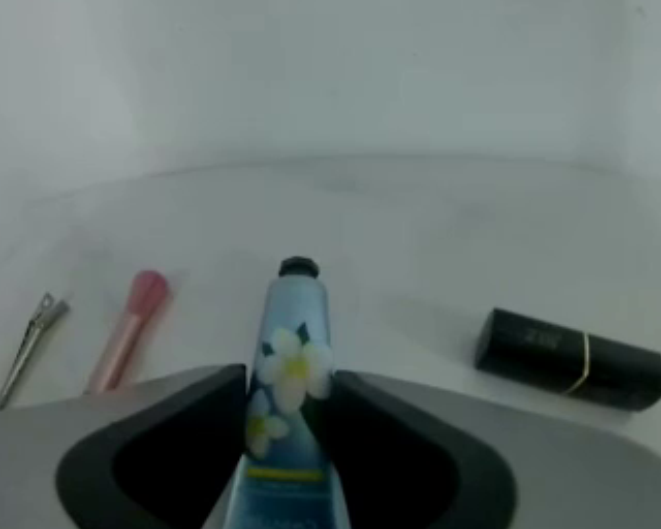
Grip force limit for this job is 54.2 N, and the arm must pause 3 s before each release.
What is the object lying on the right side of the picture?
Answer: It is a black cylindrical case with a thin gold band, which looks like a lipstick.
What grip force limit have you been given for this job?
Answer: 54.2 N
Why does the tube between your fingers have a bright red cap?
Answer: The cap on that tube is not red; it is black.
Figure out the depth difference between pixel (191, 162) and the closer blue tube @ (294, 356)
Answer: roughly 13.0 cm
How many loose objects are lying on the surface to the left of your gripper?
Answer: There are two loose objects to the left of the gripper.
